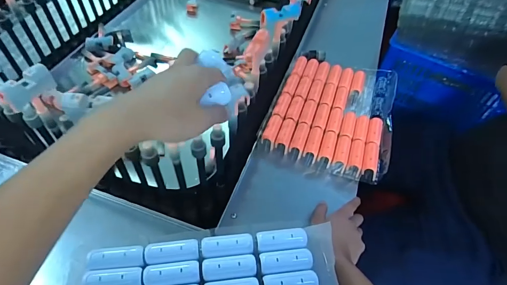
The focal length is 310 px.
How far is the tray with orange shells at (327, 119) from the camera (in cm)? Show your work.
Opposite edges: (260, 135), (389, 160)
True size ≈ 33.0 cm
Size in the image = √((389 - 260)² + (160 - 135)²) = 131 px
Distance = focal length · true size / size in the image = 310 · 33.0 / 131 = 78.1 cm
